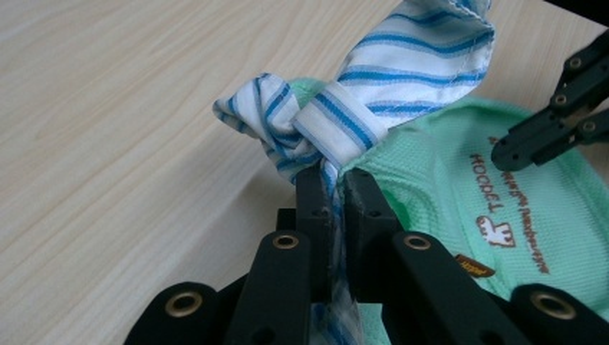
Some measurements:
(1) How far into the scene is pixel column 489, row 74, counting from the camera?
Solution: 27.4 centimetres
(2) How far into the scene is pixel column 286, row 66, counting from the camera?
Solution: 25.4 centimetres
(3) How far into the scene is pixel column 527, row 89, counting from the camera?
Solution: 26.9 centimetres
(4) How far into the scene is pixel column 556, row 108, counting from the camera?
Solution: 17.3 centimetres
